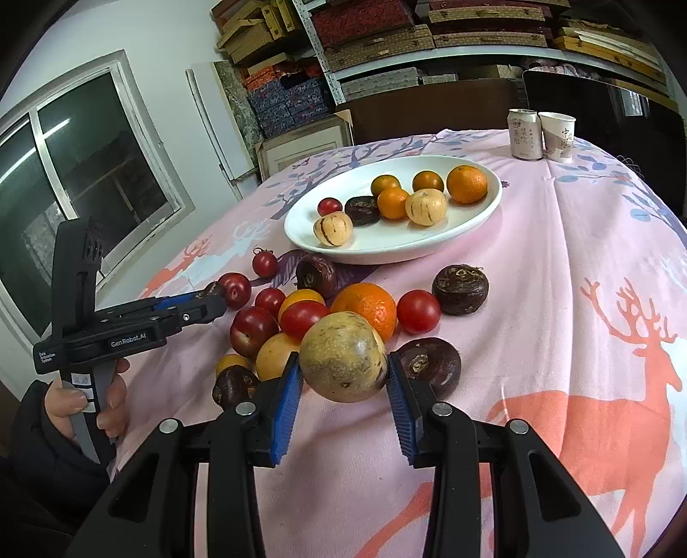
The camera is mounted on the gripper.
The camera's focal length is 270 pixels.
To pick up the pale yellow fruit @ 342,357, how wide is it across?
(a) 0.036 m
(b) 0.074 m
(a) 0.036 m
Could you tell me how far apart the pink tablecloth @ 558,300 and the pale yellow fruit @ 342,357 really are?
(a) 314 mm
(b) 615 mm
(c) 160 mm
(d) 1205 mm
(c) 160 mm
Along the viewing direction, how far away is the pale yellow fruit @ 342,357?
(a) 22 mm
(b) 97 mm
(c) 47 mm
(b) 97 mm
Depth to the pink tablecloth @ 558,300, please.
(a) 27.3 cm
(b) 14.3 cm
(b) 14.3 cm
